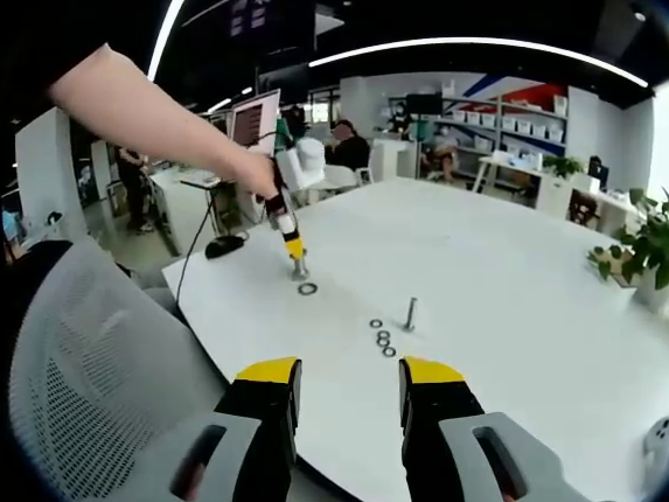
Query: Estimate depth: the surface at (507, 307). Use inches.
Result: 14.1 inches
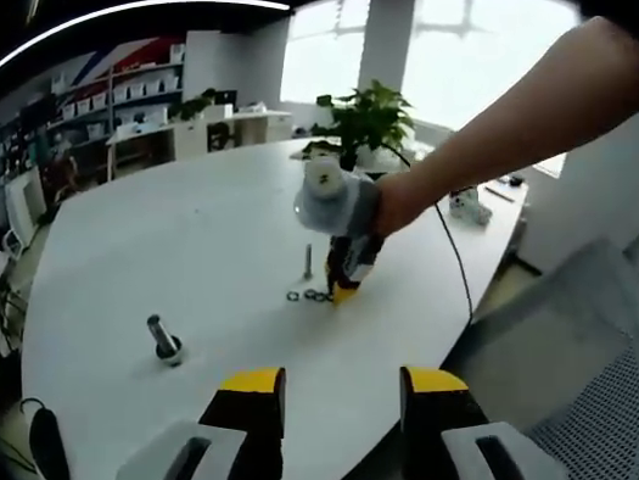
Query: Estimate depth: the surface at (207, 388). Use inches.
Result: 9.2 inches
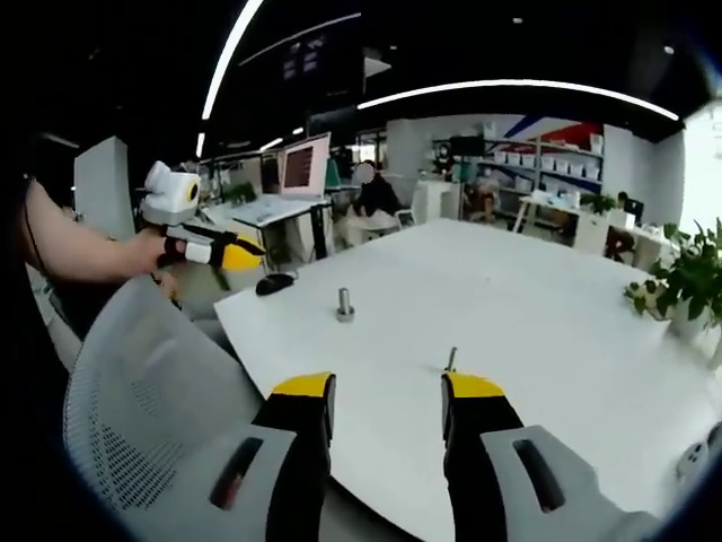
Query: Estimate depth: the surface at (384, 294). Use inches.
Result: 22.2 inches
